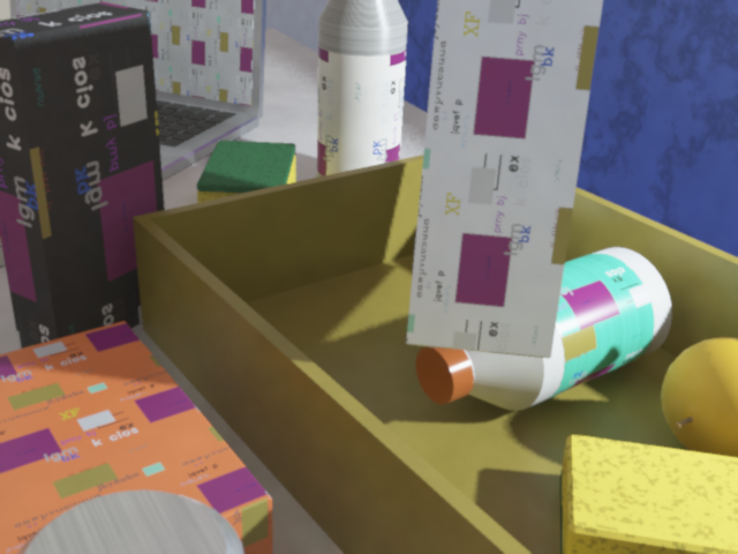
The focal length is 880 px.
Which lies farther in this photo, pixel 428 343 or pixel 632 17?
pixel 632 17

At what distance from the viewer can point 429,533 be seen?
31.8 centimetres

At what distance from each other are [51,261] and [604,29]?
68.6 centimetres

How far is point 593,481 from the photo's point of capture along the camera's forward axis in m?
0.385

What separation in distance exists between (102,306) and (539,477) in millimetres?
263

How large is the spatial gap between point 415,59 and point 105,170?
2.906 feet

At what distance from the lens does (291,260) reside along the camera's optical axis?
1.879ft

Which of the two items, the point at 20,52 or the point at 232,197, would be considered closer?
the point at 20,52

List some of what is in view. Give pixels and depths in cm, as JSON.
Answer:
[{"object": "box", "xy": [76, 165], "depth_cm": 46.4}, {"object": "bottle", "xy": [587, 339], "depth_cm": 45.3}]

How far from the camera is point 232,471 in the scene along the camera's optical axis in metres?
0.340

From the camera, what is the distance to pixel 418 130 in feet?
2.940

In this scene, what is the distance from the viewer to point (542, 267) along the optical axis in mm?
354

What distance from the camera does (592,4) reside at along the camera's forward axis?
1.061 feet

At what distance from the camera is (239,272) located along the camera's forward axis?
55.3 centimetres

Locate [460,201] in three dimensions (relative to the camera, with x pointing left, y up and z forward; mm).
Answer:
(-36, 30, 349)

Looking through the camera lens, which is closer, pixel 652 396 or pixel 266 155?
pixel 652 396

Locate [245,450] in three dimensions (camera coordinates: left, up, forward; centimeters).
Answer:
(6.2, -8.6, 44.0)

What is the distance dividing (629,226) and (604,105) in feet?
1.552
